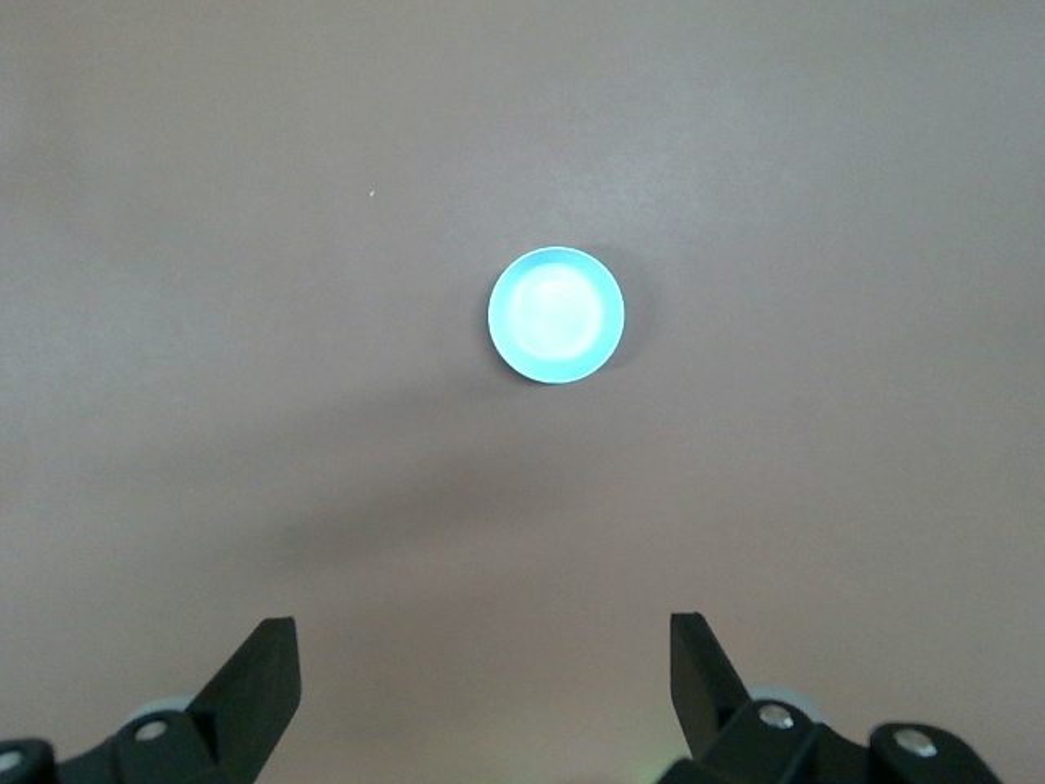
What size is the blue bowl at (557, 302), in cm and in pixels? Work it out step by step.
Actual size ≈ 12.5 cm
Edges: (556, 247), (556, 383)
Size in pixels = 383 − 247 = 136 px
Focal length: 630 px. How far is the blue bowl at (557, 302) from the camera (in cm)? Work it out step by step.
Distance from the camera = focal length × actual size / size in pixels = 630 × 12.5 / 136 = 57.9 cm
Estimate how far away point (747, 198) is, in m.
0.583
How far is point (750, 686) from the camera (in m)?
0.673
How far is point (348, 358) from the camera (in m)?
0.613
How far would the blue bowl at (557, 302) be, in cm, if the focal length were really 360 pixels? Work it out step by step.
Distance from the camera = focal length × actual size / size in pixels = 360 × 12.5 / 136 = 33.1 cm
